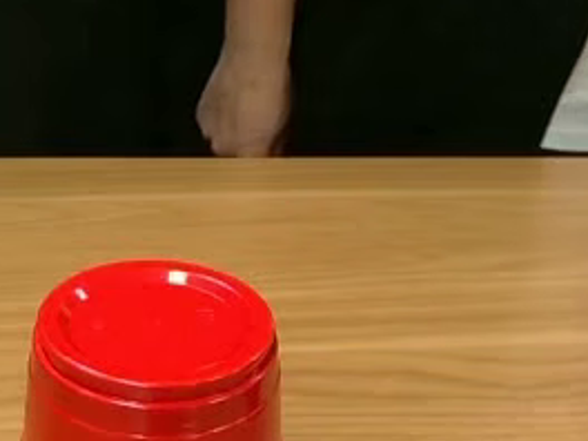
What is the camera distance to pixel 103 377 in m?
0.20

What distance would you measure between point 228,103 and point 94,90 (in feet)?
0.36

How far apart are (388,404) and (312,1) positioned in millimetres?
360

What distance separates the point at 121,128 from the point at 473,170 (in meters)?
0.28

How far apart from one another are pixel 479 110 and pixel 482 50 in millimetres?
48

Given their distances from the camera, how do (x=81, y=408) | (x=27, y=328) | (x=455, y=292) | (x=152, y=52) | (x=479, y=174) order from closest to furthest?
(x=81, y=408) < (x=27, y=328) < (x=455, y=292) < (x=479, y=174) < (x=152, y=52)

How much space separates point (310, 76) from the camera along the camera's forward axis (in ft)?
2.23

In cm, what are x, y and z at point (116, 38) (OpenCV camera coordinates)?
(-13.9, -14.2, 68.5)

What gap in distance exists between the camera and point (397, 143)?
0.72 meters

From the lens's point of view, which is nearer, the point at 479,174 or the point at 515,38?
the point at 479,174

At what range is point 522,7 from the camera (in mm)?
706

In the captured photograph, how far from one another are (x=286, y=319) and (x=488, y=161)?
290 millimetres

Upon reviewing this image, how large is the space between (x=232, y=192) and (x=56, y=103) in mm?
200

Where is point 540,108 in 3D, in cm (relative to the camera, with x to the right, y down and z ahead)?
(19.2, -8.8, 74.6)

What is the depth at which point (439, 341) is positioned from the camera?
0.44 metres

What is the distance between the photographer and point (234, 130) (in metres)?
0.68

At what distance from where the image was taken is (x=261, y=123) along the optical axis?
0.68m

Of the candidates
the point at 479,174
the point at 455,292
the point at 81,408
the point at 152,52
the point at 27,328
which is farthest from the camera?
the point at 152,52

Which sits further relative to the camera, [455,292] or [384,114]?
[384,114]

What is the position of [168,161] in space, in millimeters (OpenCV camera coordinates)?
(-89, -42, 617)

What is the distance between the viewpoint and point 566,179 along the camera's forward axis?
65.8 cm

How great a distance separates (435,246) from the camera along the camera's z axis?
0.54 metres
